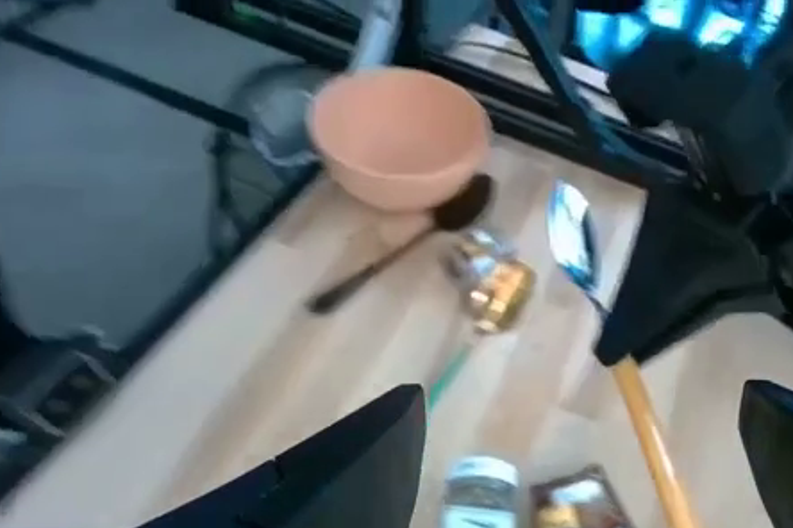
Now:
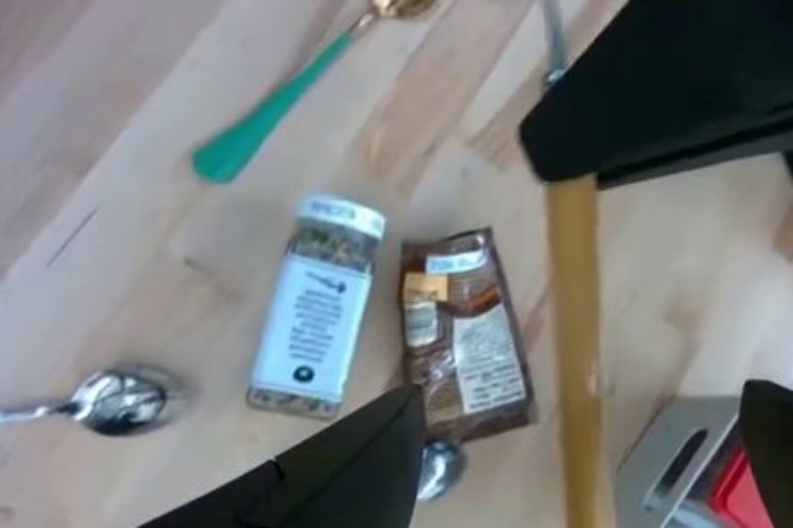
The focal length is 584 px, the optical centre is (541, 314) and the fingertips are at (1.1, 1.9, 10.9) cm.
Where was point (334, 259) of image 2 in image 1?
[482, 504]
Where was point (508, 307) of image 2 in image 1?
out of view
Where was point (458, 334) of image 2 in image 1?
out of view
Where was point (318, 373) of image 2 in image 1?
out of view
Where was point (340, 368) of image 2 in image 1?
out of view
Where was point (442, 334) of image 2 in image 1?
out of view
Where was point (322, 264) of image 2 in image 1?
[473, 510]
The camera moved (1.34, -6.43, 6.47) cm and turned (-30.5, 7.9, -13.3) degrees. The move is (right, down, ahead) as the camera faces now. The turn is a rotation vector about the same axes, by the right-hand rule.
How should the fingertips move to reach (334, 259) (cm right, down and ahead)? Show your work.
In image 1: (482, 504)
Lens distortion: small
With the camera's turn undone = (482, 504) rotated by (30.5, -7.9, 13.3) degrees = (394, 159)
Parallax in y = 159 - 259 = -100 px
Pixels from centre = 159 - 314 = -155 px
Depth = (focal length * move down - pixels from centre * move ahead) / parallax = (584 * (-6.43) - (-155) * 6.47) / (-100) = (-3755.12 - (-1002.85)) / (-100) = -2752.27 / (-100) = 27.5 cm
Right of the camera = (x - centre x) * depth / focal length = (334 - 541) * 27.5 / 584 = -9.7 cm
Down from the camera = (y - centre y) * depth / focal length = (259 - 314) * 27.5 / 584 = -2.6 cm
From the fingertips = (right, down, depth) - fingertips = (-9.7, -2.6, 27.5) - (1.1, 1.9, 10.9) = (-10.8, -4.5, 16.6) cm
Would the fingertips close on that exact spot? no
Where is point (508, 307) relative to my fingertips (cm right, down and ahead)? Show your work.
In image 1: out of view, so can't triangulate
Estimated depth: about 34.7 cm
Right of the camera = (x - centre x) * depth / focal length = (508 - 541) * 34.7 / 584 = -2.0 cm
Down from the camera = (y - centre y) * depth / focal length = (307 - 314) * 34.7 / 584 = -0.4 cm
From the fingertips = (right, down, depth) - fingertips = (-2.0, -0.4, 34.7) - (1.1, 1.9, 10.9) = (-3.1, -2.3, 23.8) cm
Would the fingertips close on that exact spot? no
